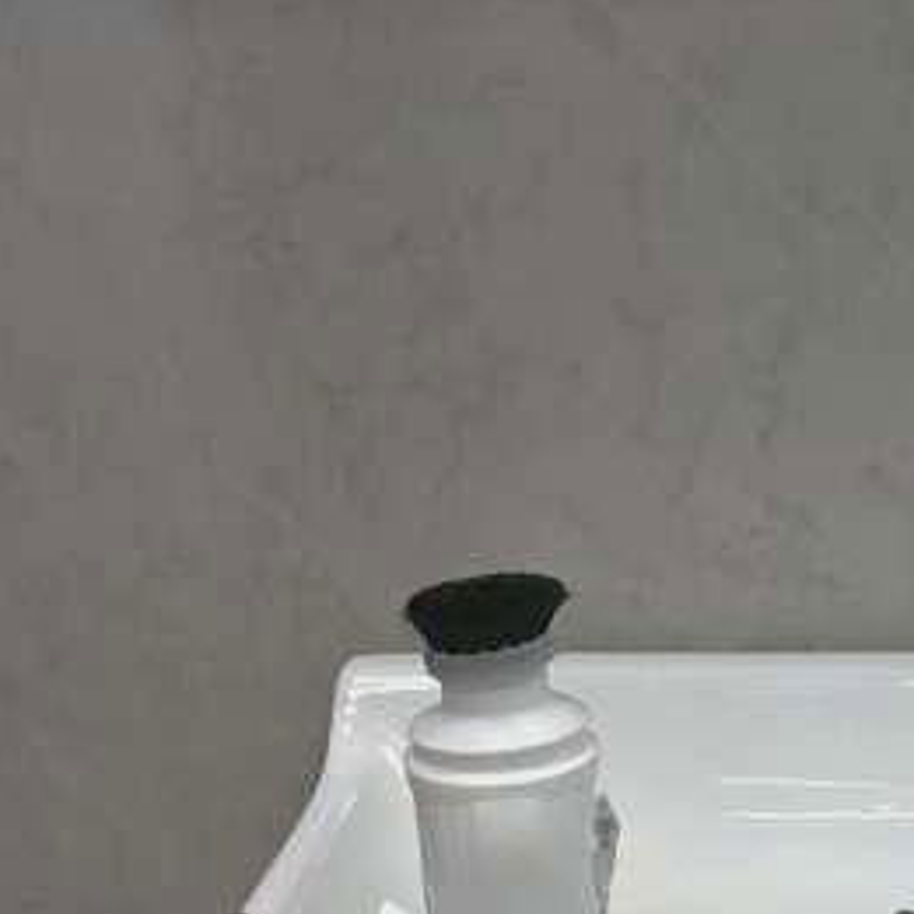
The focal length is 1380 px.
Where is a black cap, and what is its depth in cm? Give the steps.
Location: (471, 614)
Endpoints: (412, 621), (558, 606)
Apparent span = sqrt((558 - 412)^2 + (621 - 606)^2) = 147 px
Actual span: about 2.8 cm
Depth = focal length * actual span / apparent span = 1380 * 2.8 / 147 = 26.3 cm
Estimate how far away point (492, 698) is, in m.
0.259
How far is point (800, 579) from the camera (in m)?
0.481
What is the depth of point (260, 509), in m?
0.499
